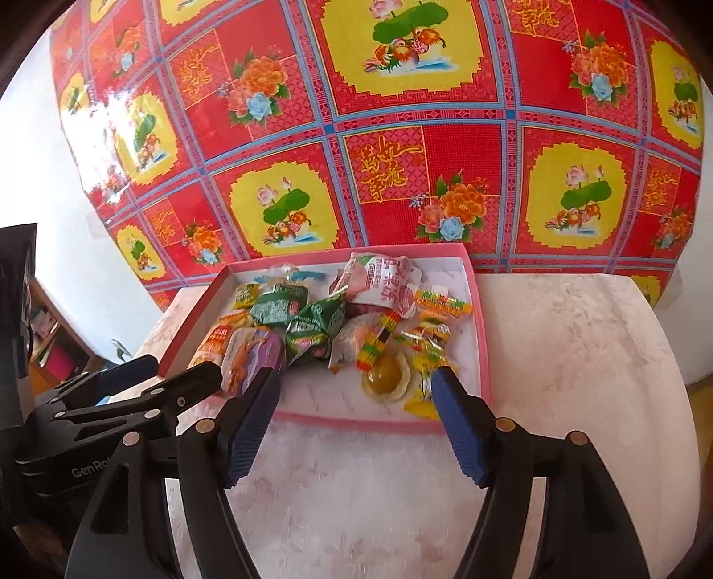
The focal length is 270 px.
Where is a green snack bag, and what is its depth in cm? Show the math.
Position in the image: (310, 332)
Edges: (286, 331), (342, 324)
Apparent span = sqrt((342 - 286)^2 + (331 - 324)^2) = 56 px
True span: about 4.5 cm
Distance = focal length * true span / apparent span = 270 * 4.5 / 56 = 21.7 cm
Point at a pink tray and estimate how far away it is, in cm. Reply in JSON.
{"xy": [439, 260], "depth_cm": 26.2}
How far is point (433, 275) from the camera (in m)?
0.27
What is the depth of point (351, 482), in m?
0.14
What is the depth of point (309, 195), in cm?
24.5
